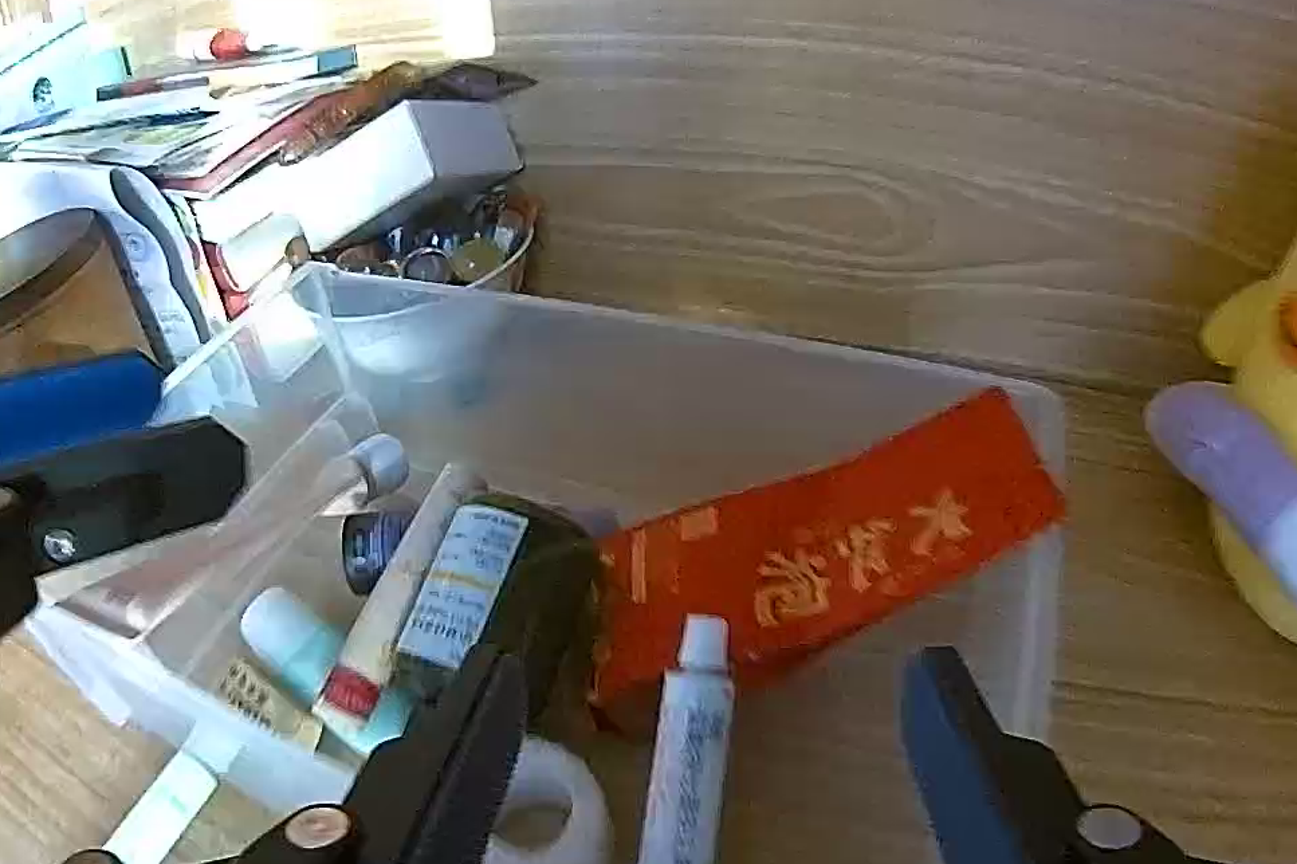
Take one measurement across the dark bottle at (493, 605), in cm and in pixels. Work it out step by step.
Real size ≈ 4.6 cm
Endpoints: (423, 585), (593, 635)
Size in the image = √((593 - 423)² + (635 - 585)²) = 177 px
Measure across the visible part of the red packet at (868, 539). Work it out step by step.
Real size ≈ 11.7 cm
Endpoints: (597, 643), (1046, 471)
Size in the image = √((1046 - 597)² + (643 - 471)²) = 481 px
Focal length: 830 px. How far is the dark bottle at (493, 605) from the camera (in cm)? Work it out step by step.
Distance = focal length × real size / size in the image = 830 × 4.6 / 177 = 21.6 cm
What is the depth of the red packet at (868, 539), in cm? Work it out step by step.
Distance = focal length × real size / size in the image = 830 × 11.7 / 481 = 20.2 cm
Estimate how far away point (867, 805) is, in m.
0.199
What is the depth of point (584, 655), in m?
0.211
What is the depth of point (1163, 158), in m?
0.262
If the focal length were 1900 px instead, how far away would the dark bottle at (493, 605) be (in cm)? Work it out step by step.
Distance = focal length × real size / size in the image = 1900 × 4.6 / 177 = 49.4 cm
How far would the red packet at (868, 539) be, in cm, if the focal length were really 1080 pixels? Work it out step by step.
Distance = focal length × real size / size in the image = 1080 × 11.7 / 481 = 26.3 cm
